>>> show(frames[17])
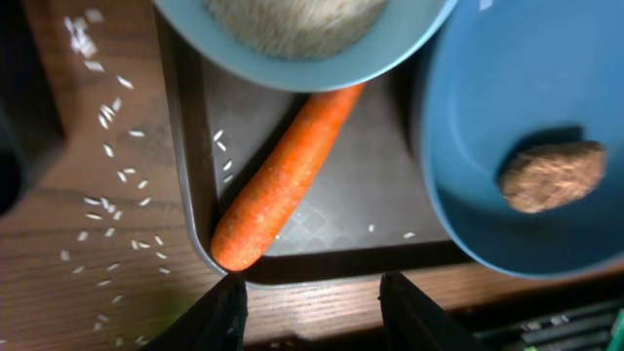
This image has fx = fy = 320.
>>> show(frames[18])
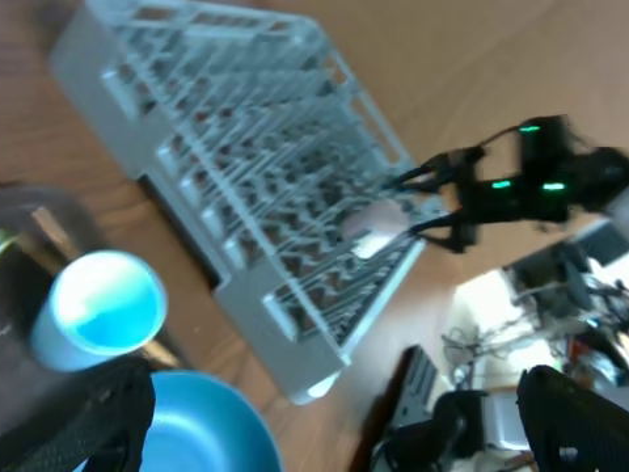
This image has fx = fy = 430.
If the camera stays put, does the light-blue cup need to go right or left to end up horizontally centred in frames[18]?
right
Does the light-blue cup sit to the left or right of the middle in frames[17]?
right
